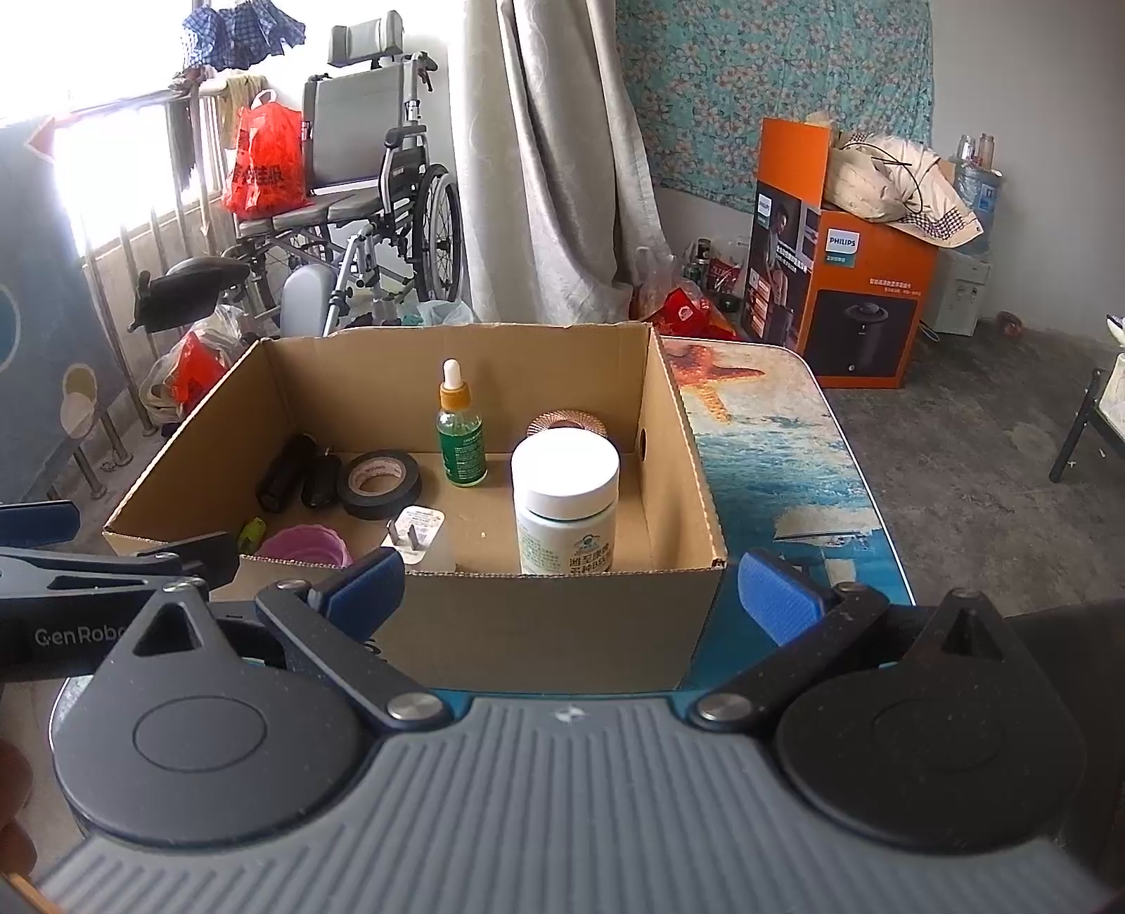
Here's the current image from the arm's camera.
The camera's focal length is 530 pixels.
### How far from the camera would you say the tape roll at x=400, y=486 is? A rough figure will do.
373 mm

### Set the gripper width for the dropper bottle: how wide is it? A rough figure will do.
33 mm

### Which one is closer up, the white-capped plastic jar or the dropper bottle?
The white-capped plastic jar

